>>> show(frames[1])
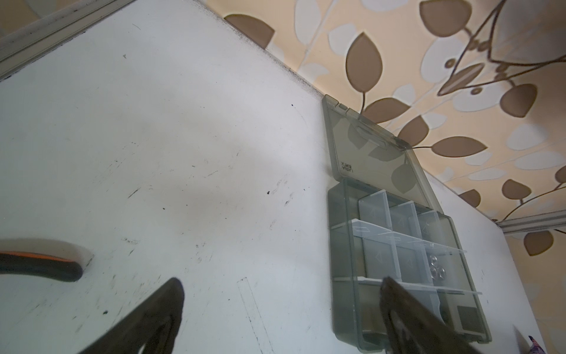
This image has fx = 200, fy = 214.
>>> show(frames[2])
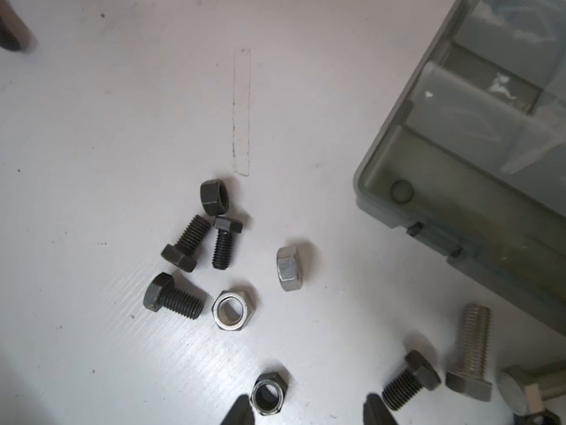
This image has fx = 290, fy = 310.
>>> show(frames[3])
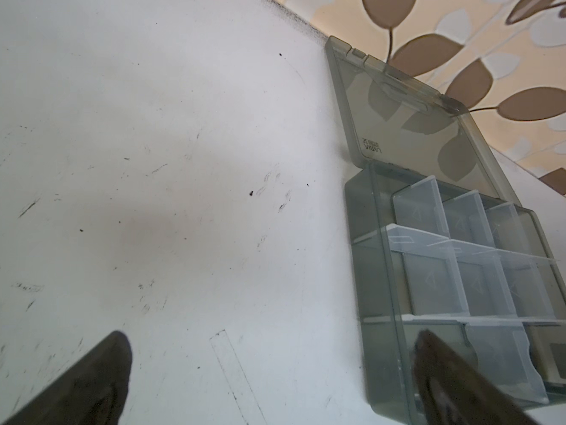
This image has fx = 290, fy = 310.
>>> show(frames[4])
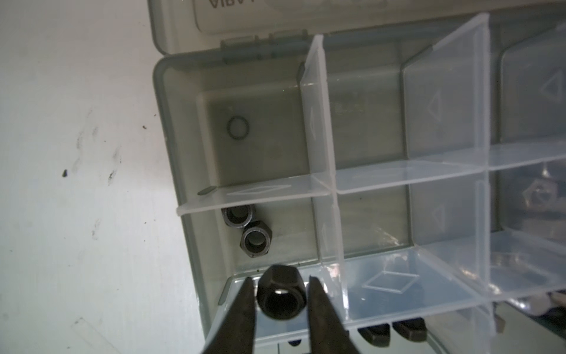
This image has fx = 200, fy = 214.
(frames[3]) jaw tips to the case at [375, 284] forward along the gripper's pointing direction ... 4.6 inches.
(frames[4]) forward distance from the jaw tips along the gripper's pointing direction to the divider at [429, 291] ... 0.4 inches.
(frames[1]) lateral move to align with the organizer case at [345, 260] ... 3.3 inches right.
